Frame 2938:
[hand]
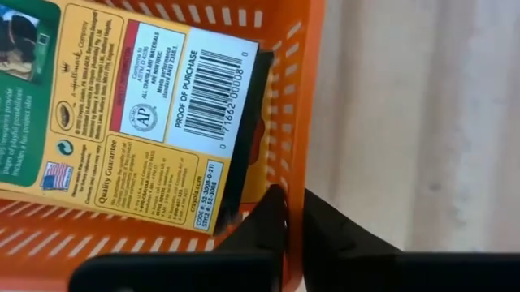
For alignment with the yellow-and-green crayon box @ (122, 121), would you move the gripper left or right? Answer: Left
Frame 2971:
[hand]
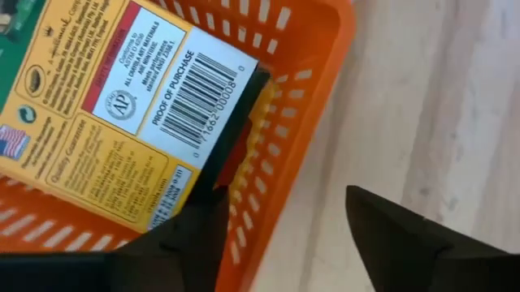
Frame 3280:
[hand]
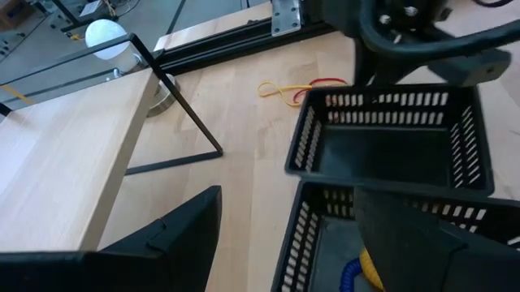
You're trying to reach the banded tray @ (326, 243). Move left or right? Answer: Right
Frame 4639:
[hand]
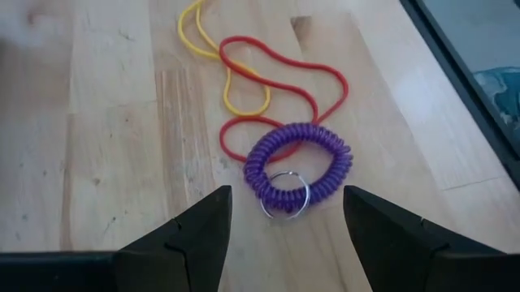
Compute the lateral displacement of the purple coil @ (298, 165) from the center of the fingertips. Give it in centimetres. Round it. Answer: 1 cm to the right
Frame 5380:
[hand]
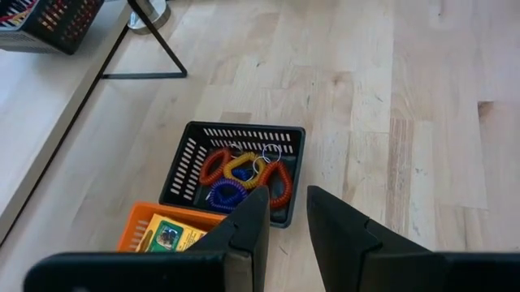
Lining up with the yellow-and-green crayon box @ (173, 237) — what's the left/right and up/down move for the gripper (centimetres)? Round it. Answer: 11 cm to the left; 13 cm down
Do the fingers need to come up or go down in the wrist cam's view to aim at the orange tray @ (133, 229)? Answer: Down
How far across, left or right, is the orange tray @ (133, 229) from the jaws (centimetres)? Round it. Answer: 16 cm to the left
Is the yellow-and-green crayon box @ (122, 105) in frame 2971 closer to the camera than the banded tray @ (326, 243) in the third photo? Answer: Yes
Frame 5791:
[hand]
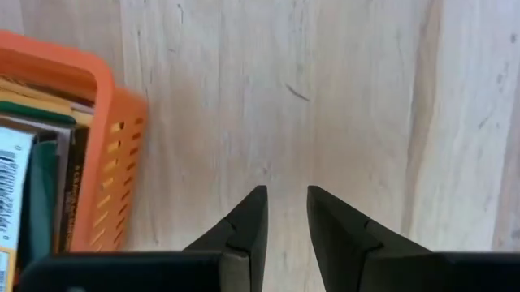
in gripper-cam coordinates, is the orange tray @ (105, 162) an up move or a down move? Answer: Up
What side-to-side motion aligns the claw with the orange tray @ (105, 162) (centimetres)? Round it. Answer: 6 cm to the left
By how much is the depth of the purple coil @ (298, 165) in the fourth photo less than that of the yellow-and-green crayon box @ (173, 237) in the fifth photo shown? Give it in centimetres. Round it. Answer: 15 cm
